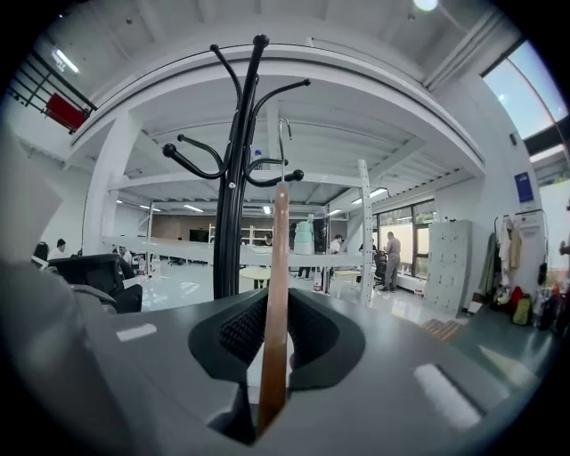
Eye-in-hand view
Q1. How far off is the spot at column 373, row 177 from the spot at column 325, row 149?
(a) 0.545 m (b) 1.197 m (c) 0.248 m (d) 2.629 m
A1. (b) 1.197 m

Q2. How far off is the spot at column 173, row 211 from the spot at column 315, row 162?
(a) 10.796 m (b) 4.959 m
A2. (b) 4.959 m

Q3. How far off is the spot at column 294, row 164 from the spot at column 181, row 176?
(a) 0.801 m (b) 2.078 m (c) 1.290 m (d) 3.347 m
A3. (b) 2.078 m

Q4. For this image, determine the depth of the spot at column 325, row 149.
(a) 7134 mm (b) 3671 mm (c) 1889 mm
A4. (c) 1889 mm

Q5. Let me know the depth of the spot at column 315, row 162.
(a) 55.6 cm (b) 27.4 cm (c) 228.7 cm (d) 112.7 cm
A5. (c) 228.7 cm

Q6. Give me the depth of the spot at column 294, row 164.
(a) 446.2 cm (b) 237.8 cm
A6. (b) 237.8 cm

